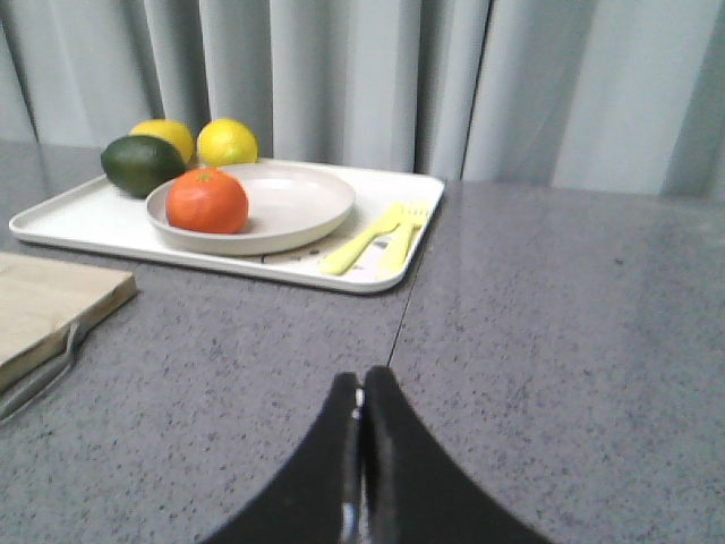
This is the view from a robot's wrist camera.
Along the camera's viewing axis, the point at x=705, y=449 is 11.8 inches out.
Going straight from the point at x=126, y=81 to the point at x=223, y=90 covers 5.2 inches.
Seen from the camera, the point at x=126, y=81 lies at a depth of 29.4 inches.
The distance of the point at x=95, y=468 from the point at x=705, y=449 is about 12.5 inches.
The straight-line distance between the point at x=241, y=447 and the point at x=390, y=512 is 9.7 inches.
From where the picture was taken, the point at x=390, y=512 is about 2.7 inches away.
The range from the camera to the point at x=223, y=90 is 29.1 inches.
